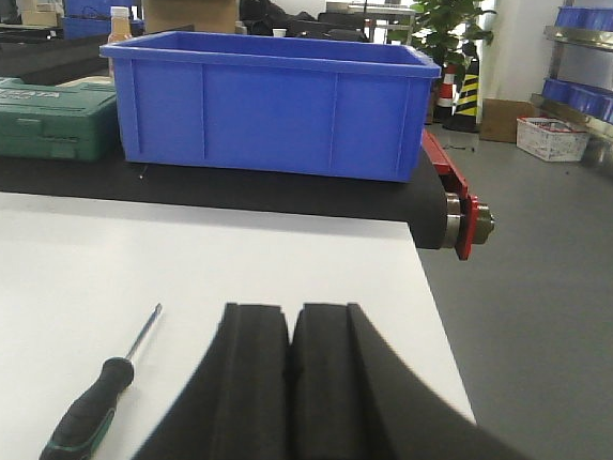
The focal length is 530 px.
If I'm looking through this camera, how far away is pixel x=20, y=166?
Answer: about 79.8 cm
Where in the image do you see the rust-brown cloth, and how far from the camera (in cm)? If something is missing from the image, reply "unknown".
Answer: unknown
